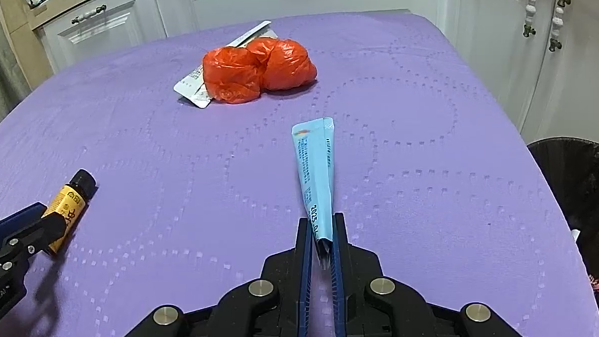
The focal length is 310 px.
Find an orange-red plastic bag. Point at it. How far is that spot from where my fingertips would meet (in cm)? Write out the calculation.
Where the fingertips would meet: pixel (322, 237), depth ~ 12.9 cm
Orange-red plastic bag: pixel (233, 73), depth ~ 25.1 cm
Ahead = object depth - fingertip depth = 25.1 - 12.9 = 12.2 cm
Right of the fingertips ~ -7.5 cm
Down from the fingertips ~ -10.4 cm
Straight-line distance = sqrt(ahead**2 + right**2 + down**2) = sqrt(12.2**2 + (-7.5)**2 + (-10.4)**2) = 17.7 cm
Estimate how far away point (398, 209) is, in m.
0.17
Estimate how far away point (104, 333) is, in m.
0.11
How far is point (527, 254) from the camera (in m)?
0.13
